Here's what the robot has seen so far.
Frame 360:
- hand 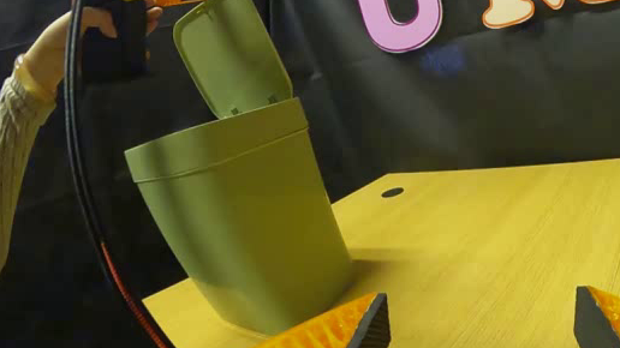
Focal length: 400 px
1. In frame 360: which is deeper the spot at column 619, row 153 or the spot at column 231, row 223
the spot at column 619, row 153
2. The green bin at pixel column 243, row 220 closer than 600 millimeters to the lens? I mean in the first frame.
yes
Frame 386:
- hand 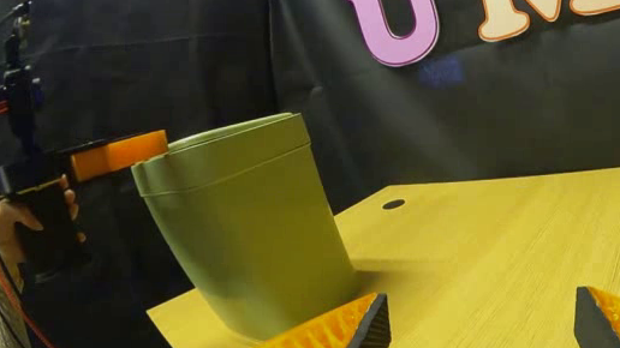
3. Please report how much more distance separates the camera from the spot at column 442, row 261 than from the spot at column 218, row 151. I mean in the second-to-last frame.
80 millimeters
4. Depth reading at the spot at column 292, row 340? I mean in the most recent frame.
121 millimeters
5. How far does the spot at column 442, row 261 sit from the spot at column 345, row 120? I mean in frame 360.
737 millimeters
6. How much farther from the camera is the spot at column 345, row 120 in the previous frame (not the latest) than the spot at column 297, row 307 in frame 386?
707 millimeters
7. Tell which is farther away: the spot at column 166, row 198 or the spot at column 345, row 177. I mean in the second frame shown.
the spot at column 345, row 177
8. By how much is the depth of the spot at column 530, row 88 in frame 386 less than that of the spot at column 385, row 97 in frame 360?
312 millimeters
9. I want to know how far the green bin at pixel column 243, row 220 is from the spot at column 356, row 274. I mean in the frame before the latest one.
198 millimeters
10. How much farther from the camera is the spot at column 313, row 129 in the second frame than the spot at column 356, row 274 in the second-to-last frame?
687 millimeters
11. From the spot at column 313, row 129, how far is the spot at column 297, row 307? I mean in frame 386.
839 millimeters
